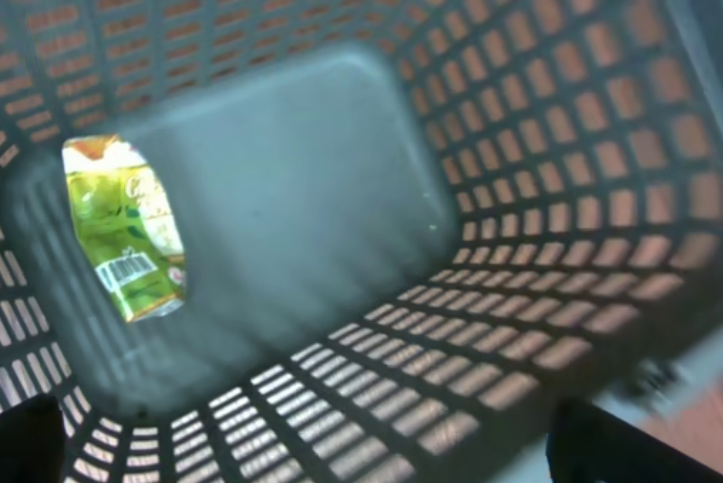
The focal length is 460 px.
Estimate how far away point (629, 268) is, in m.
0.269
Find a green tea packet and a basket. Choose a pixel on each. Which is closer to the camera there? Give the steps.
Green tea packet: at (123, 221), depth ~ 33.1 cm
Basket: at (453, 165), depth ~ 42.0 cm
Compare the depths: 33.1 < 42.0
Closer to the camera: green tea packet
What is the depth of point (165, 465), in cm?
28.2
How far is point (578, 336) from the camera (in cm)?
22.9
